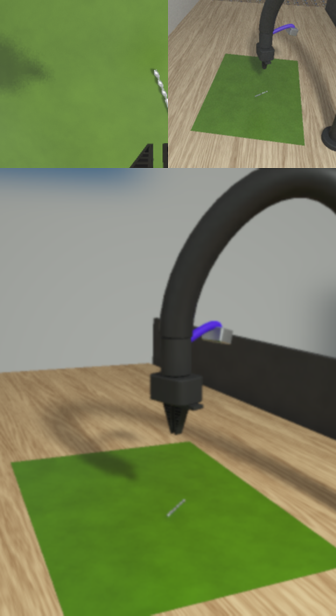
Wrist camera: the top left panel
Looking at this photo, what's the depth of pixel <69, 35> (mm)? Return JSON.
Answer: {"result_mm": 265}
How far is pixel <101, 14> from me, looking through this camera (mm)? Return JSON.
Answer: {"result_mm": 249}
Can you measure pixel <69, 35> to pixel <71, 41> (mm)? Return JSON.
Answer: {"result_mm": 6}
How far does pixel <101, 14> sit from pixel <139, 103> (mm)? Return JSON.
Answer: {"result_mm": 104}
camera to pixel <139, 103> distance pls
Give it in mm. Return JSON.
Answer: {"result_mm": 266}
